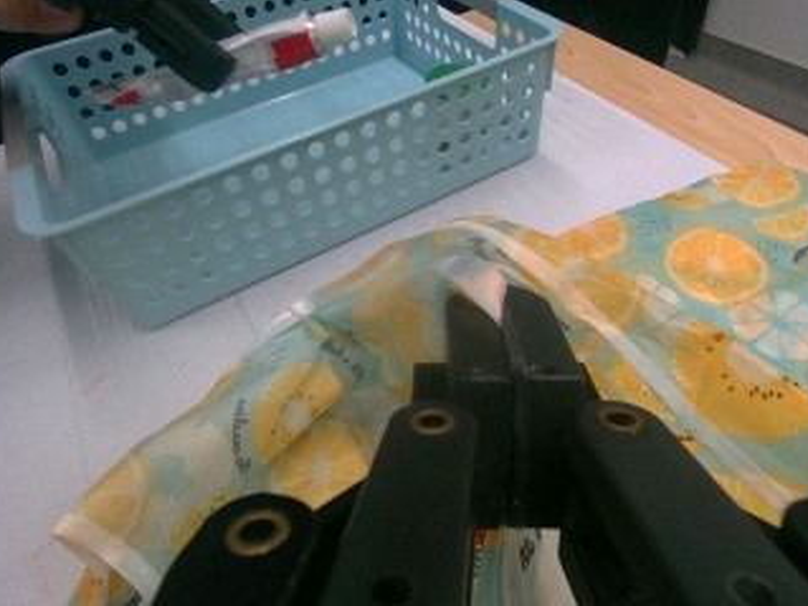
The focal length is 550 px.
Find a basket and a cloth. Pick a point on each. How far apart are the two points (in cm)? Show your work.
Basket: at (188, 193), depth ~ 25.0 cm
Cloth: at (766, 320), depth ~ 26.4 cm
Offset in the image plane ~ 27.8 cm
Depth offset = 26.4 - 25.0 = 1.4 cm
Total distance = sqrt(offset in the image plane**2 + depth offset**2) = sqrt(27.8**2 + 1.4**2) = 27.8 cm
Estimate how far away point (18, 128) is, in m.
0.283
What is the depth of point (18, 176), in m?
0.253
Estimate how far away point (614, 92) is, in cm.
44.9
